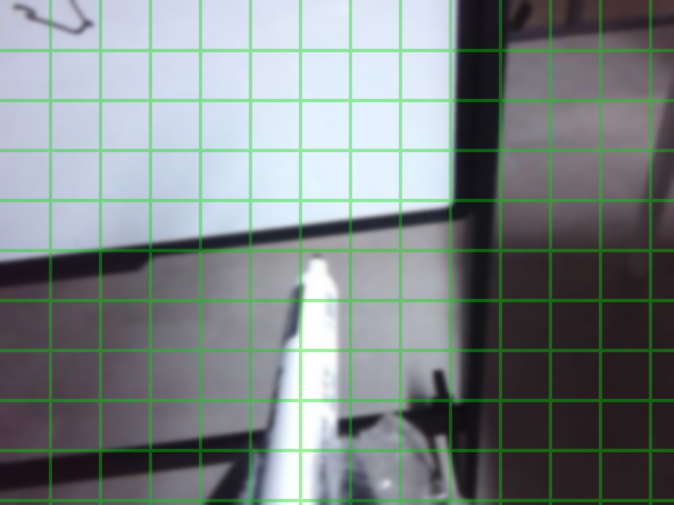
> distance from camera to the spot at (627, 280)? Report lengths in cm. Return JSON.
{"answer_cm": 134.3}
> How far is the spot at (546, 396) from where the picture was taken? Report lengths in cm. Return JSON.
{"answer_cm": 110.5}
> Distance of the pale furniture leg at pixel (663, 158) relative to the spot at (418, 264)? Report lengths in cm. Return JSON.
{"answer_cm": 67.0}
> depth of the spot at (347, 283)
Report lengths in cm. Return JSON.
{"answer_cm": 150.0}
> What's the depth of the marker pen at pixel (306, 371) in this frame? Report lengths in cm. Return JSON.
{"answer_cm": 11.3}
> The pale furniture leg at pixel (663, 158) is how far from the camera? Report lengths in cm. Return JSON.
{"answer_cm": 119.1}
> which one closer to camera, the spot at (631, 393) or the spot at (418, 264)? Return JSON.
{"answer": "spot at (631, 393)"}
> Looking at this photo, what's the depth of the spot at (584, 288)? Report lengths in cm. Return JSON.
{"answer_cm": 134.3}
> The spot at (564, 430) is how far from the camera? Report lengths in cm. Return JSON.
{"answer_cm": 103.6}
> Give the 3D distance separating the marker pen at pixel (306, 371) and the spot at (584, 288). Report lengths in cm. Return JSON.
{"answer_cm": 139.8}
